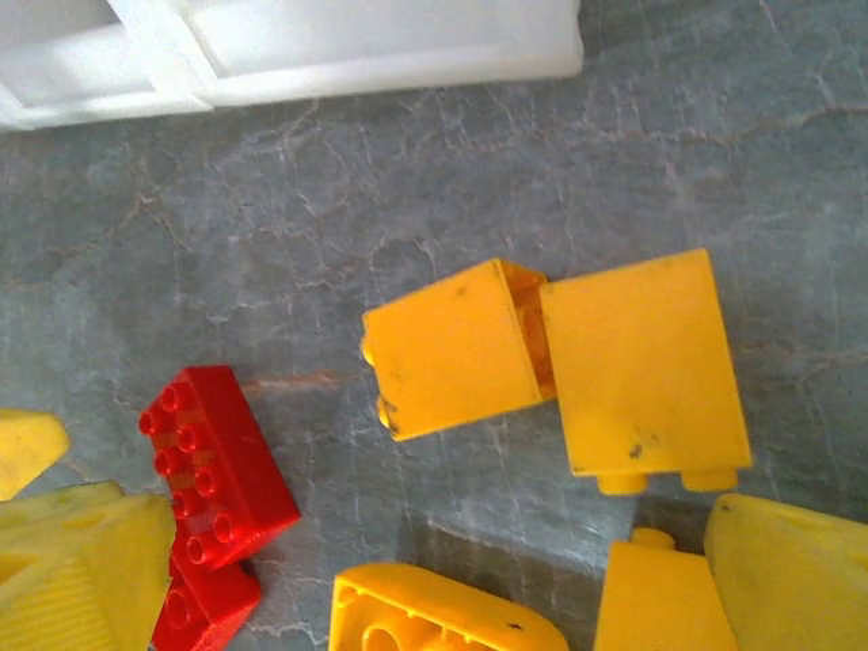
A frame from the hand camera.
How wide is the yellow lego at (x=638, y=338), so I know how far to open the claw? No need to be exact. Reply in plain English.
The width of the yellow lego at (x=638, y=338) is 31 mm.
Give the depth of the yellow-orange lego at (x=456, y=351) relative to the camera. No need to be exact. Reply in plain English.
Seen from the camera, the yellow-orange lego at (x=456, y=351) lies at a depth of 117 mm.
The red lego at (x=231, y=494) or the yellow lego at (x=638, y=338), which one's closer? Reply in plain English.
In this photo, of the yellow lego at (x=638, y=338) and the red lego at (x=231, y=494), the one closer to the camera is the yellow lego.
